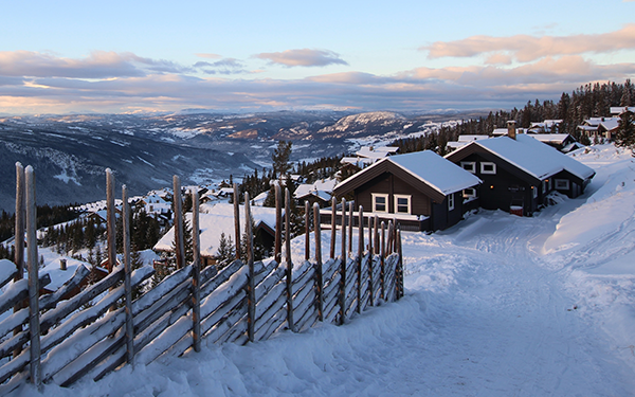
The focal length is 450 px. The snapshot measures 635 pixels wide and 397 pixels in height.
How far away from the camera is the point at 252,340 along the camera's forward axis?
606 centimetres

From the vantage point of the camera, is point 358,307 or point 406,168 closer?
point 358,307

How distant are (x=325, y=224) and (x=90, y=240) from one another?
163 ft

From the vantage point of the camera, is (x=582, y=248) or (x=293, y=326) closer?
(x=293, y=326)

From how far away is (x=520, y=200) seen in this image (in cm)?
3098

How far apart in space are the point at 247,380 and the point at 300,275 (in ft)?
7.57

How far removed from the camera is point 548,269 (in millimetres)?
16047

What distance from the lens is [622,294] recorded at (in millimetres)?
10562

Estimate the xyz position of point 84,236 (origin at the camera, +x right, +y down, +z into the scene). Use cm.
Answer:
(-3765, 615, 7212)

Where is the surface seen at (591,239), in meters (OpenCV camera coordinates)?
(11.06, 1.67, 18.08)

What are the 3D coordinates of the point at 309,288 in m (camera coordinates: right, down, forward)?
(-0.13, 1.50, 7.46)

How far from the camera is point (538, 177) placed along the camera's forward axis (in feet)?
98.1

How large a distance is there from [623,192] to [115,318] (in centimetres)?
2907

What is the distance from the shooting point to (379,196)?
2836 cm

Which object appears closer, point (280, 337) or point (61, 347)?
point (61, 347)

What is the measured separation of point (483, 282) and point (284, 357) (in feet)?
34.1

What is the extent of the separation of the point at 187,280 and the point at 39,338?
5.25ft

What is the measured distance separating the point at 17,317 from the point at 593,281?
13.3 meters

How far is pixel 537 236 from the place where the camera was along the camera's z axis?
23.7 m

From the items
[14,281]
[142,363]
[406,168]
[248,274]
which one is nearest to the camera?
[14,281]

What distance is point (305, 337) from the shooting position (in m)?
6.71

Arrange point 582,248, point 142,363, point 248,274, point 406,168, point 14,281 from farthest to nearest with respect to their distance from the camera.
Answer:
point 406,168 > point 582,248 > point 248,274 > point 142,363 > point 14,281

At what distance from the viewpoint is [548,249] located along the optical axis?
778 inches
